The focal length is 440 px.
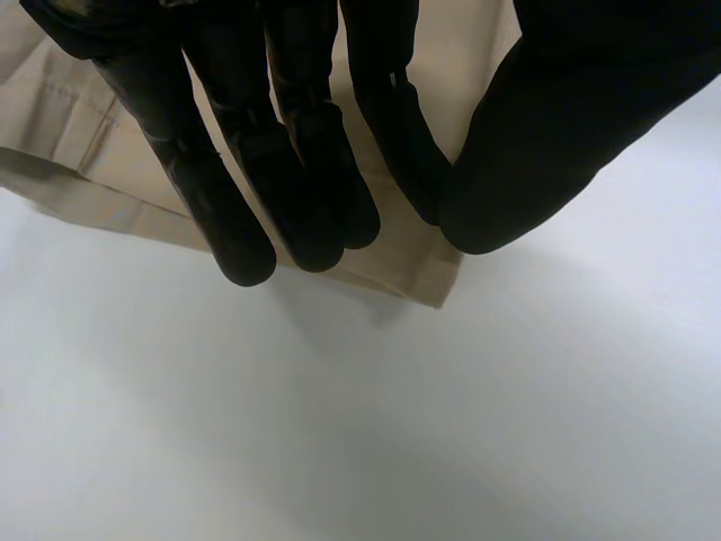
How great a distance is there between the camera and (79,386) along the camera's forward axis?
20.3cm

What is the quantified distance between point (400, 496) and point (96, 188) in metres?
0.21

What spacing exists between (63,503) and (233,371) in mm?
90

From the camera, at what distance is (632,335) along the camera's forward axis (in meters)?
0.17

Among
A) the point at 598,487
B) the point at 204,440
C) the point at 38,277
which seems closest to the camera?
the point at 598,487

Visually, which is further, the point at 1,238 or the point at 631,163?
the point at 1,238

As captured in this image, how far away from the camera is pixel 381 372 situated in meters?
0.18

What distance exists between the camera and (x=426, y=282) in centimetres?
18.8

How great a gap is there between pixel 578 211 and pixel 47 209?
0.858 feet

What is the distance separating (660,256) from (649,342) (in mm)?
36

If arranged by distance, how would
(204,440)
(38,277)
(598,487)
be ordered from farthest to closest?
1. (38,277)
2. (204,440)
3. (598,487)

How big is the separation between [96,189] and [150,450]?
13.9 cm

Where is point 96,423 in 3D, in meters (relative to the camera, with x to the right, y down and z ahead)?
(-0.118, 0.066, 0.195)

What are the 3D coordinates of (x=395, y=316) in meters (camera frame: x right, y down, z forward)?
(0.015, 0.018, 0.188)

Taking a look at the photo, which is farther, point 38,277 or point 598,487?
point 38,277

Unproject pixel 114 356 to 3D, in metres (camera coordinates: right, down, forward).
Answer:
(-0.114, 0.038, 0.203)

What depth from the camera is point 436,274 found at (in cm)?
18.9

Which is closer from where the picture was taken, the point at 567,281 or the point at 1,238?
the point at 567,281

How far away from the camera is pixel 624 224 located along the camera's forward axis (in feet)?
0.60

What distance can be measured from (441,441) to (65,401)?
0.558 feet

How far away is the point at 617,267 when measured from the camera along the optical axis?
18.0 cm

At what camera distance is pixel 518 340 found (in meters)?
0.18

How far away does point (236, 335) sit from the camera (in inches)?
7.77
